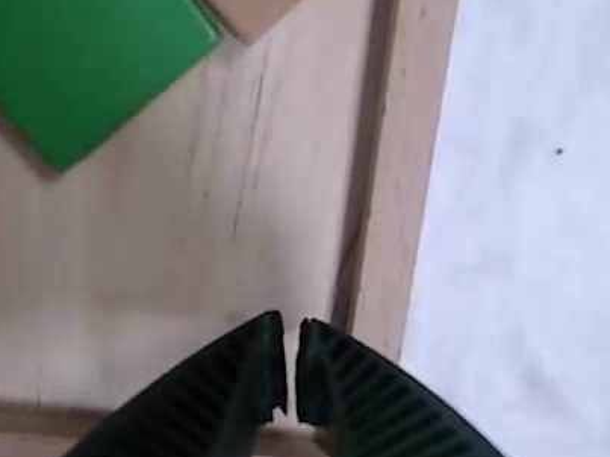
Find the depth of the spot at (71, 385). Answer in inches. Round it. Approx. 5 in.
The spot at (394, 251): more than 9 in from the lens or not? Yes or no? No.
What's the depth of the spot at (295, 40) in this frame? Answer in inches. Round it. Approx. 5 in.
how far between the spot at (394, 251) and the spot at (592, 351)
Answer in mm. Approx. 49 mm.
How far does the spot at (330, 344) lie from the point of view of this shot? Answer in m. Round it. Approx. 0.12 m.
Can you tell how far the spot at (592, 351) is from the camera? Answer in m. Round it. Approx. 0.14 m.
